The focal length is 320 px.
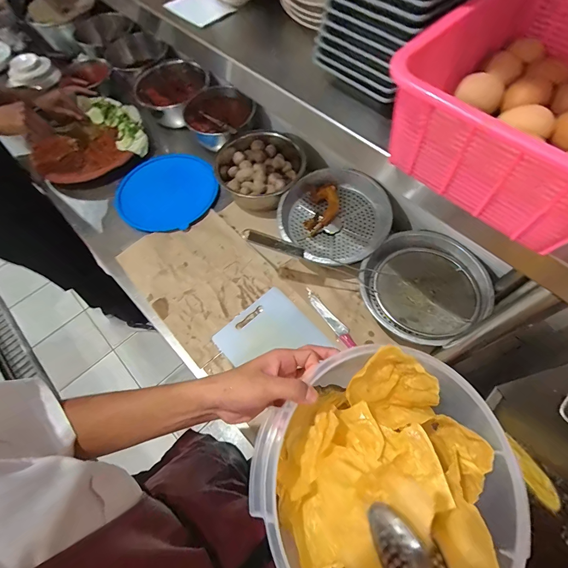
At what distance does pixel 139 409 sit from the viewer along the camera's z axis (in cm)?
36.7

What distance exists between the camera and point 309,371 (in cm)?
36.3

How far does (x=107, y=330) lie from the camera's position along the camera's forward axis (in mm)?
1680

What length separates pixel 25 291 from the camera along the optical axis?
5.826 feet

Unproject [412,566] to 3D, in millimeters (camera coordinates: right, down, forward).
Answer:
(93, 203, 230)

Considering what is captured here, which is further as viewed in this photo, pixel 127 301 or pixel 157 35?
pixel 127 301

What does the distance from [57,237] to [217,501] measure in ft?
4.193

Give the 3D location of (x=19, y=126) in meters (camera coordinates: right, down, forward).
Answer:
(-0.661, -0.395, 0.799)

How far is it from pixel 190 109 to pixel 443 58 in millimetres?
829

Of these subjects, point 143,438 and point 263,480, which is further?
point 143,438

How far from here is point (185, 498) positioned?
454mm

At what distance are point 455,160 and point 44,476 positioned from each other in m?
0.420

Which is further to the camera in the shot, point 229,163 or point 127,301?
point 127,301

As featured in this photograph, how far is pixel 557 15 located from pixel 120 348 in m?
1.852

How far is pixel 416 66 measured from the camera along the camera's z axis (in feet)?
0.962

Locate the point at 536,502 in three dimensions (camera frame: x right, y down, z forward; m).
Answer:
(0.525, 0.453, 0.662)

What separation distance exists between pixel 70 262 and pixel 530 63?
5.407 ft

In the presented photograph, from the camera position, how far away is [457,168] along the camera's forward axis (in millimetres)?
289

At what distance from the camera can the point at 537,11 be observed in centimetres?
37.3

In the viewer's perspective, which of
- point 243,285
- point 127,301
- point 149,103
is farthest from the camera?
point 127,301

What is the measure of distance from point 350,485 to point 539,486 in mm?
658

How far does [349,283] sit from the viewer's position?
0.767 meters

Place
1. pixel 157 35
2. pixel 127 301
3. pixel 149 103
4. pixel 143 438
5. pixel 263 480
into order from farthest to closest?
1. pixel 127 301
2. pixel 157 35
3. pixel 149 103
4. pixel 143 438
5. pixel 263 480
